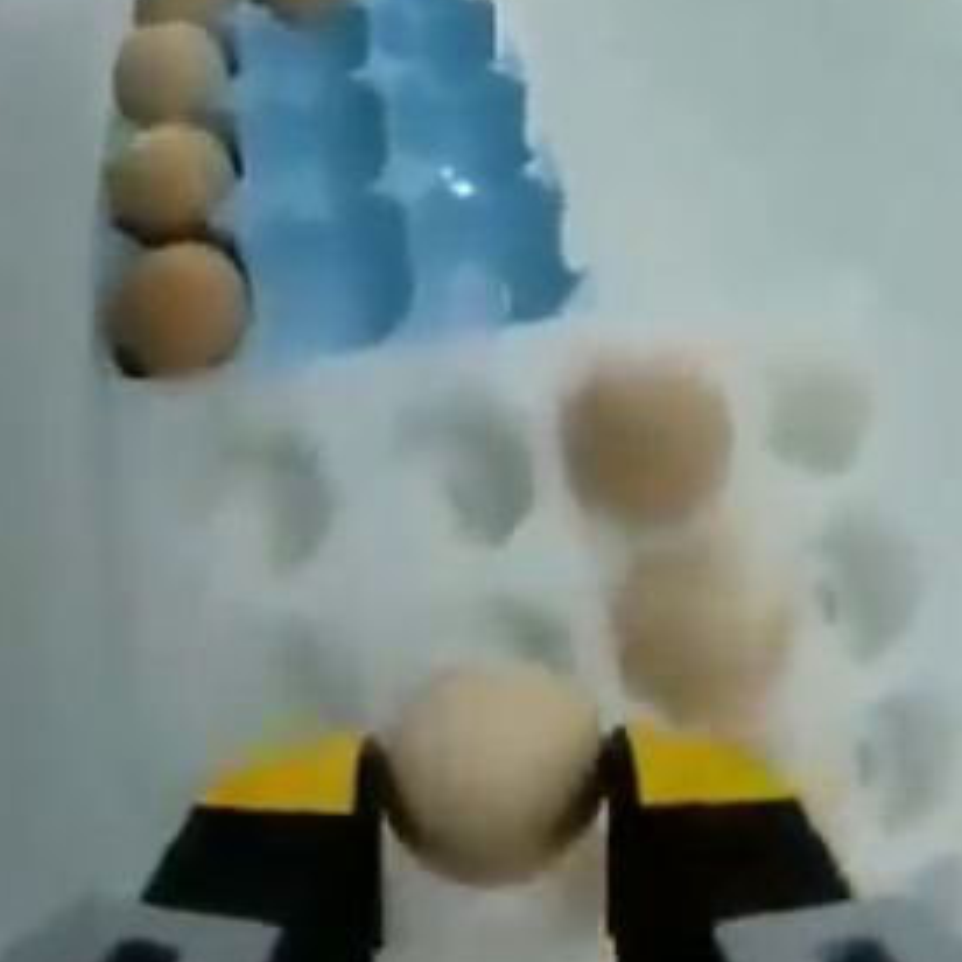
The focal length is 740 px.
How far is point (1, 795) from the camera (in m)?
0.153
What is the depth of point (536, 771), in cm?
9.6
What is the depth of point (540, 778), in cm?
9.6
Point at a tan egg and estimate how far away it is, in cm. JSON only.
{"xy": [645, 421], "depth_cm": 17.4}
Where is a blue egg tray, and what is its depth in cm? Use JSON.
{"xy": [390, 211], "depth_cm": 20.8}
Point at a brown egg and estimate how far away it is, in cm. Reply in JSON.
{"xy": [180, 313], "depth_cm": 18.0}
